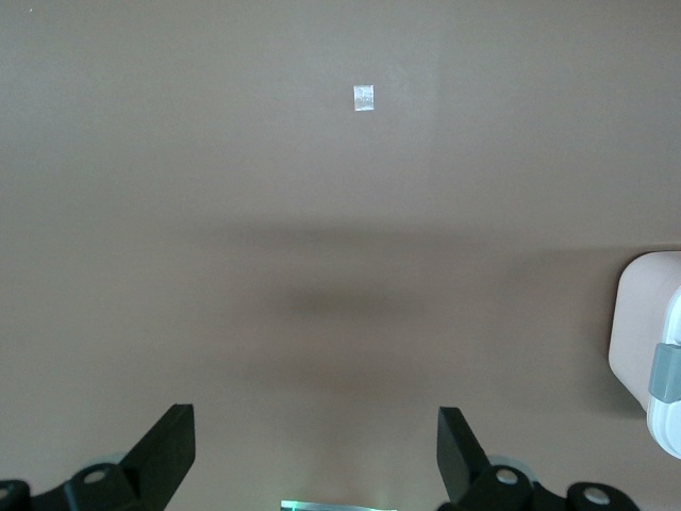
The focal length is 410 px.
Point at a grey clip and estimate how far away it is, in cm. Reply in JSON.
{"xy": [665, 375], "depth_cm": 44.6}
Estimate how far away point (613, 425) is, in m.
0.62
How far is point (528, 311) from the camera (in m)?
0.58
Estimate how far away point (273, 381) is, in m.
0.63
